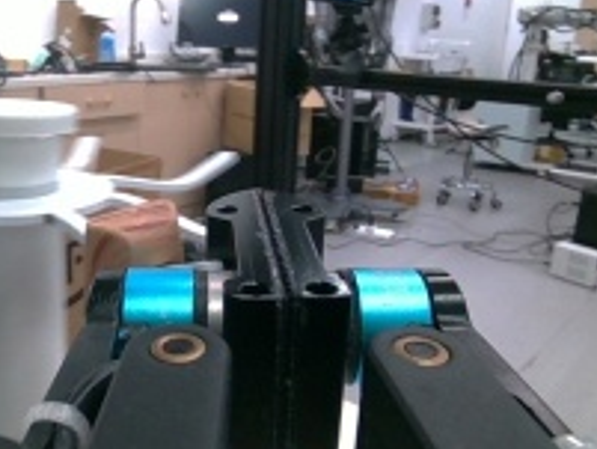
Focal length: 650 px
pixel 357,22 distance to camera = 126 cm
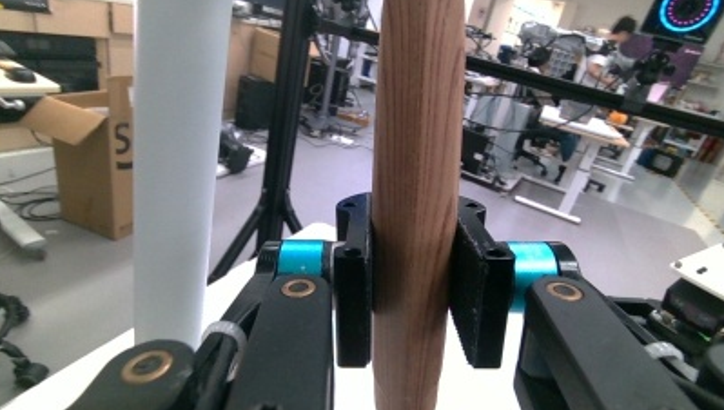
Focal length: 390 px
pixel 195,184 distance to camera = 10 cm
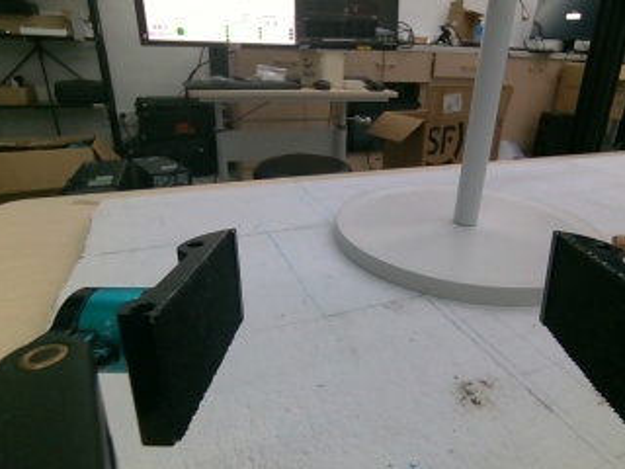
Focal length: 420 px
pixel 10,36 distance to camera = 244 cm
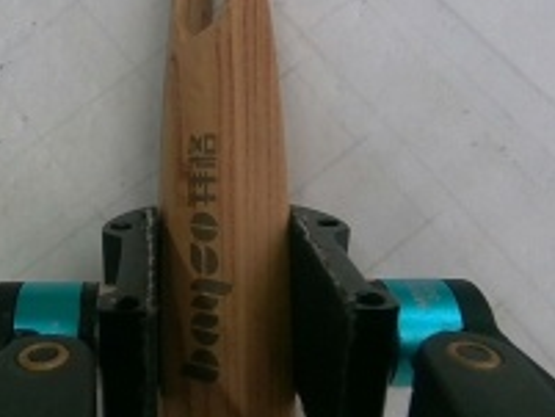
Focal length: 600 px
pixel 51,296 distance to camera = 8 cm
